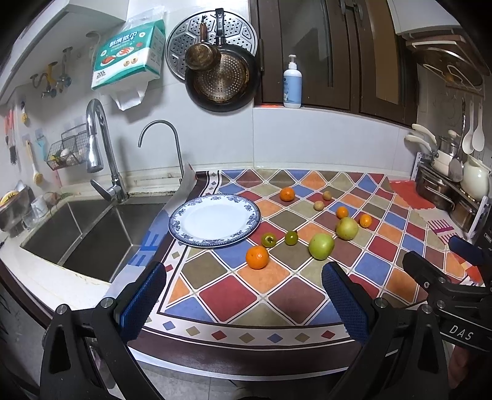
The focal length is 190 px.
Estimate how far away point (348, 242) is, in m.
0.362
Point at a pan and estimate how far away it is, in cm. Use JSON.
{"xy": [224, 88], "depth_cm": 46.3}
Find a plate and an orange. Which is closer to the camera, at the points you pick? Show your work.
Plate: at (209, 221), depth: about 44.7 cm
Orange: at (257, 256), depth: about 31.0 cm
Comparison: 31.0 < 44.7
Closer to the camera: orange
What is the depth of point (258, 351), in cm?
19.3
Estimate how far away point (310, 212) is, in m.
0.468
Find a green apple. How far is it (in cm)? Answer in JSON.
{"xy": [322, 243], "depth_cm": 31.3}
